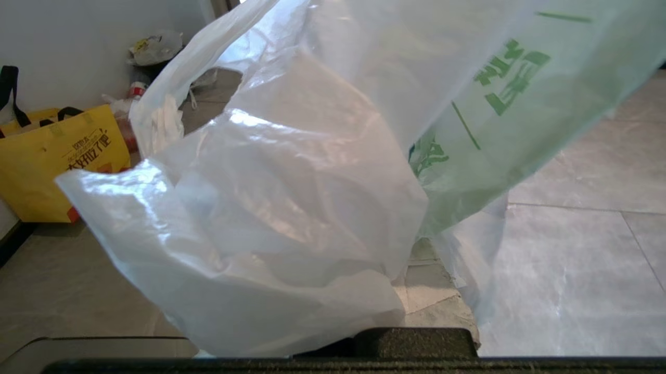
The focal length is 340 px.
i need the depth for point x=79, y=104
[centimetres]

107.4 centimetres

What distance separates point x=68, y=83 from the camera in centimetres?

102.8 centimetres

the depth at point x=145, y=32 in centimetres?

134.5 centimetres

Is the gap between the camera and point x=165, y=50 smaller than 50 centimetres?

no

